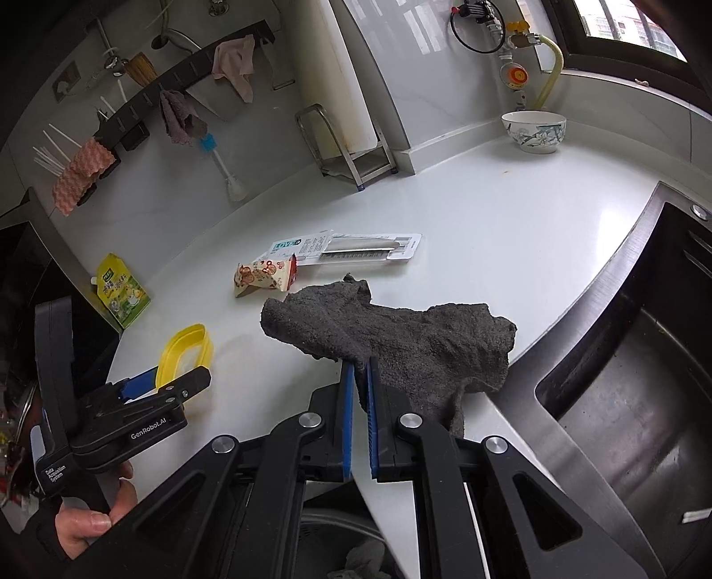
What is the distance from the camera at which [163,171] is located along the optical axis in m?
0.449

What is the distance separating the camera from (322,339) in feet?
0.450

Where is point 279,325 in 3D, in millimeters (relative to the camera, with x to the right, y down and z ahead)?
(-44, 12, 150)

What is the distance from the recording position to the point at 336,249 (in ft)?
0.949

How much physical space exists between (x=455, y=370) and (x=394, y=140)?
0.407 m

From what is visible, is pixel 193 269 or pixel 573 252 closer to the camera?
pixel 573 252

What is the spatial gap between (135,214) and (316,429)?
0.693 m

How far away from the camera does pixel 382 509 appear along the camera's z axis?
0.123m

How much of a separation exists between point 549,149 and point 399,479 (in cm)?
48.4

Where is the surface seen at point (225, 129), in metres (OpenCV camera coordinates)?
(-0.286, -0.377, 0.454)

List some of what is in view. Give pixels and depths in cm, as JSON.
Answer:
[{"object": "crumpled grey rag", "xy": [400, 339], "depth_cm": 14.5}]

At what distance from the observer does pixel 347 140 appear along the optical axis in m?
0.363

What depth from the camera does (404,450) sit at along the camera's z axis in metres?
0.070

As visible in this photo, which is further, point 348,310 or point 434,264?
point 434,264

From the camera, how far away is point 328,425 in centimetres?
8.1

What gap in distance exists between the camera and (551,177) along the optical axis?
0.890ft

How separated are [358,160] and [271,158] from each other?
0.234m

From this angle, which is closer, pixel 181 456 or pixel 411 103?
pixel 181 456
